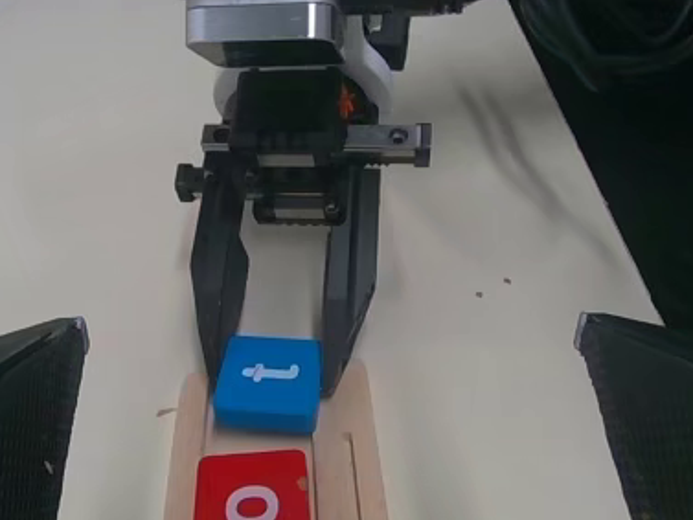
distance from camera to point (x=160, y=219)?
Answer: 31.1 centimetres.
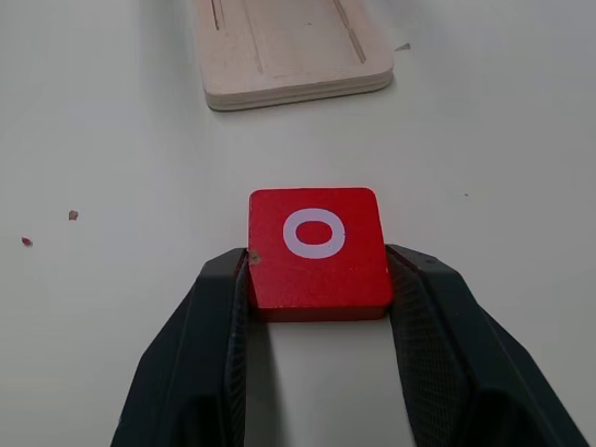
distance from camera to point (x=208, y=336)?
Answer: 6.6 centimetres.
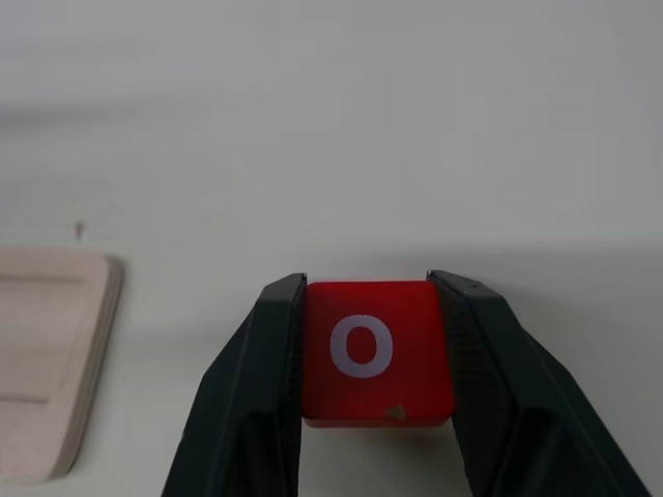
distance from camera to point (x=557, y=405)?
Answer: 6.1 centimetres.
